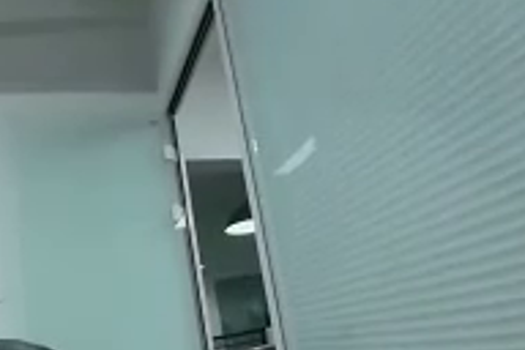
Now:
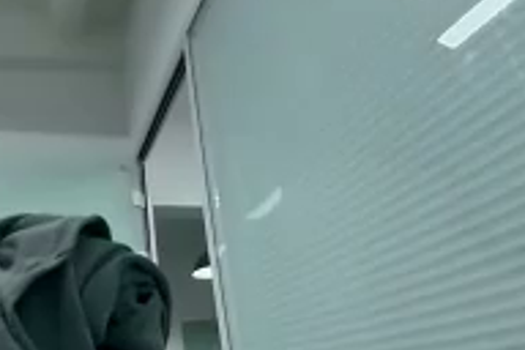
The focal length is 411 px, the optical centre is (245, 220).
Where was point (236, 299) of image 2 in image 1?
[278, 249]
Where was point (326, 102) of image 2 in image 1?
[370, 33]
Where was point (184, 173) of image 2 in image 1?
[215, 127]
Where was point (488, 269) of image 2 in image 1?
out of view
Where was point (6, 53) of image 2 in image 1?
[25, 16]
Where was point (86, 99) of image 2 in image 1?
[110, 56]
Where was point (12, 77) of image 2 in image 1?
[33, 41]
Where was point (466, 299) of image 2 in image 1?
out of view
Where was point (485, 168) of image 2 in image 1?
out of view
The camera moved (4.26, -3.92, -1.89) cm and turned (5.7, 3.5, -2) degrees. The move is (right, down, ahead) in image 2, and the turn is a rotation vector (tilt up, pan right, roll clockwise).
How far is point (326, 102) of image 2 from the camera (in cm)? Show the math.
Match in image 1: (370, 33)
Lens distortion: too large to triangulate
Depth ≈ 79.9 cm
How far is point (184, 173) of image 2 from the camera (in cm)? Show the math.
Match in image 1: (215, 127)
Lens distortion: small
With the camera's turn undone = (215, 127) rotated by (-5.7, -3.5, 2) degrees = (193, 167)
Shift in x = 193 - 184 = 9 px, too small to triangulate
Depth ≈ 254.2 cm
